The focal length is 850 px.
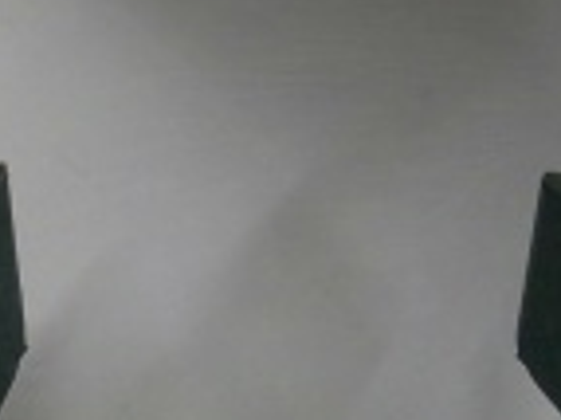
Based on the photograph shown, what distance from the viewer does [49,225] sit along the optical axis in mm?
133

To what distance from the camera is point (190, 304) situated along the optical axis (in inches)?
5.18

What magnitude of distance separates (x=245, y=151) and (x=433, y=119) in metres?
0.04

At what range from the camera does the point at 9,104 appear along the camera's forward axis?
0.14 meters

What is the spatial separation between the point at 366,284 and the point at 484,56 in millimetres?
63

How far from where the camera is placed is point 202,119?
15.2 centimetres

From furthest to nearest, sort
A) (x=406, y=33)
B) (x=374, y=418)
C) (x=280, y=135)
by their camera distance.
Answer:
1. (x=406, y=33)
2. (x=280, y=135)
3. (x=374, y=418)

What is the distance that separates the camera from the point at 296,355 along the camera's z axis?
13.1cm

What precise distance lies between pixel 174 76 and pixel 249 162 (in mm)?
22

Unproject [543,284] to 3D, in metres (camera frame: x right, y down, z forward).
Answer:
(0.028, 0.008, 0.095)

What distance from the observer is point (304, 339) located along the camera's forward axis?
0.13 meters

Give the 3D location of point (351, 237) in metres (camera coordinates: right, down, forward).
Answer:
(0.012, 0.005, 0.146)

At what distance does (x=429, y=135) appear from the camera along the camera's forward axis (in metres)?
0.16

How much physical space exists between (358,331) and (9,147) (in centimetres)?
6.5

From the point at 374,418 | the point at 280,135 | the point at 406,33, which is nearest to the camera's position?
the point at 374,418

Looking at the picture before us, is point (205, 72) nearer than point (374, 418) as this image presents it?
No

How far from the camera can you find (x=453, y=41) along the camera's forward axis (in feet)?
0.59

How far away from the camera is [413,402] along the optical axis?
0.13 metres

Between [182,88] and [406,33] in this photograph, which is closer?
[182,88]

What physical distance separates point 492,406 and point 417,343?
0.049ft

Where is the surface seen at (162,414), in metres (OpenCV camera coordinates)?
(-0.017, 0.030, 0.121)

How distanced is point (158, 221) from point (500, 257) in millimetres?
60
